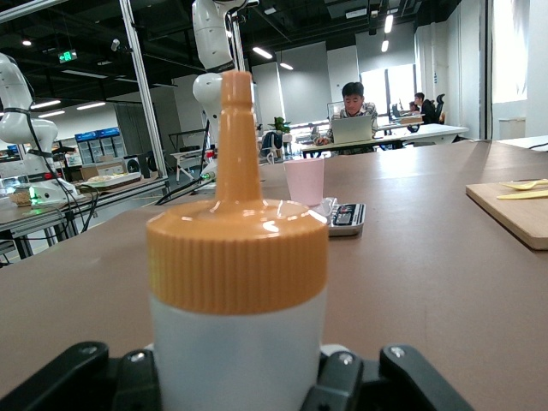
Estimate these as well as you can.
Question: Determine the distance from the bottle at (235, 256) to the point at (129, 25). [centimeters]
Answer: 228.5

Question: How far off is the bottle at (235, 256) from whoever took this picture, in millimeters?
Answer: 80

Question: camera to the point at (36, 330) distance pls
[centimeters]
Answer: 37.6

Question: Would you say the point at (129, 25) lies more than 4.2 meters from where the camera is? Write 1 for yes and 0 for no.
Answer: 0

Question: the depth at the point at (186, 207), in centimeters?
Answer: 10.0

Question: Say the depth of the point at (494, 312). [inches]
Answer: 11.5

